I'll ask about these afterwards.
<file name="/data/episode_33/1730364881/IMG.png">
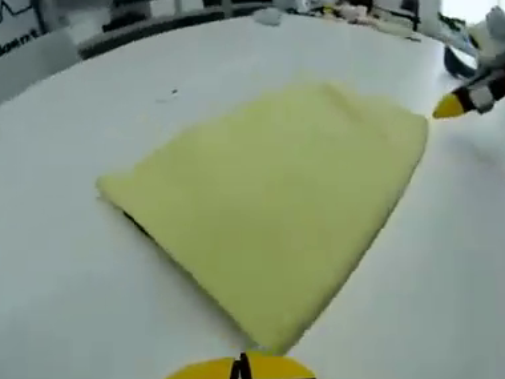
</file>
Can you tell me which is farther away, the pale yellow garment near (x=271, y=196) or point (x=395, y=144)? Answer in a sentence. Point (x=395, y=144), it's more distant.
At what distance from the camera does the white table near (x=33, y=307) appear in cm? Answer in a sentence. The camera is 15.4cm from the white table near (x=33, y=307).
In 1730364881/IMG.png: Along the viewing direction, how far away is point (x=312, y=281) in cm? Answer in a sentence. It's about 18.0cm away.
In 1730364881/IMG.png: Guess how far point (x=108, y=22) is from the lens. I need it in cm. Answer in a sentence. It's about 172.9cm away.
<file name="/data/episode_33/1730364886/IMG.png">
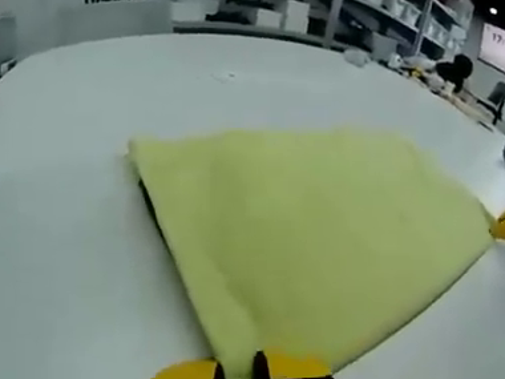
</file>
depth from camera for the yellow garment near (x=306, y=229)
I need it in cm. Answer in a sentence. I'd say 18.5cm.
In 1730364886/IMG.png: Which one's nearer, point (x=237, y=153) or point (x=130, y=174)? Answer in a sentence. Point (x=130, y=174) sits closer.
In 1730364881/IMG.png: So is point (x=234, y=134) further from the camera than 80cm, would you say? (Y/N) N
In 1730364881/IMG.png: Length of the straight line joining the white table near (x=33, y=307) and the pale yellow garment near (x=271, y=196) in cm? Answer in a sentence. It comes to 21.6cm.
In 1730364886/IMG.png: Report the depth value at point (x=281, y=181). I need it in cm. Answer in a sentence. It's roughly 22.7cm from the lens.
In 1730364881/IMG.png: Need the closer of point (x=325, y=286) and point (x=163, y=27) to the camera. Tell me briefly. Should be point (x=325, y=286).
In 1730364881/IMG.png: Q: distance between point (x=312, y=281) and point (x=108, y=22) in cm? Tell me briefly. Close to 238.4cm.
